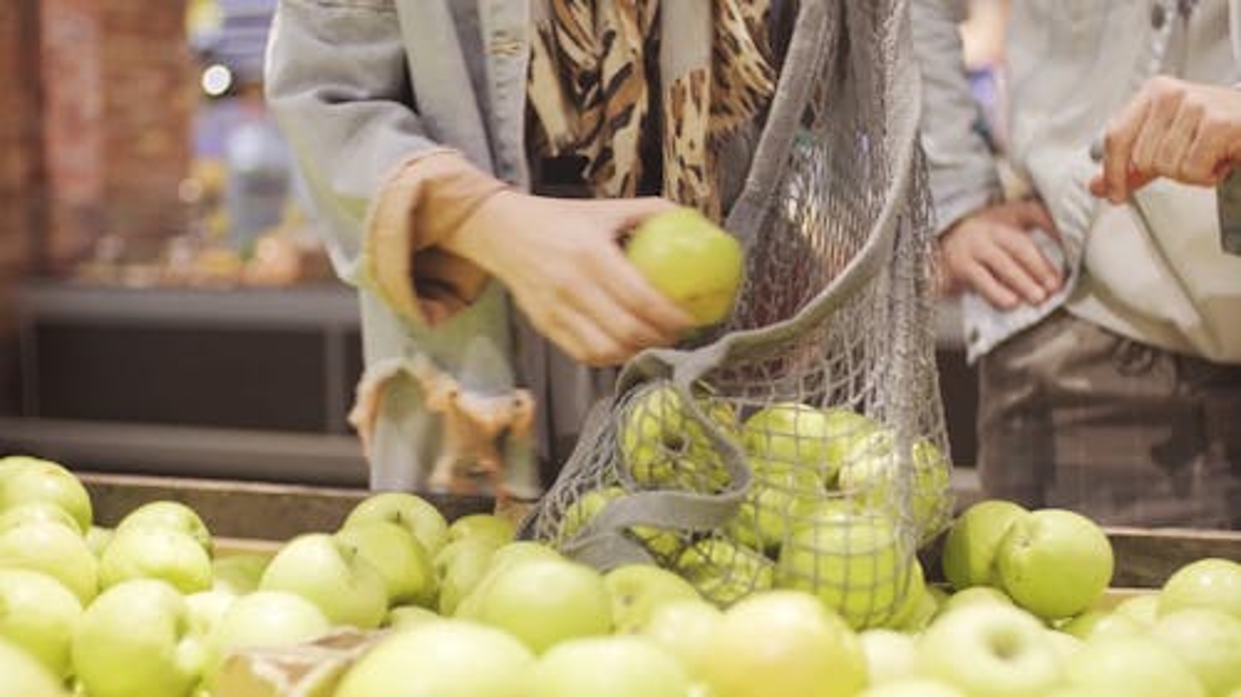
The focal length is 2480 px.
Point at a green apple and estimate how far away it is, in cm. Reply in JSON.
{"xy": [544, 601], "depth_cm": 133.0}
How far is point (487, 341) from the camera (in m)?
1.870
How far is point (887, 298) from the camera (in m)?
1.504
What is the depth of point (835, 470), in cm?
149.9
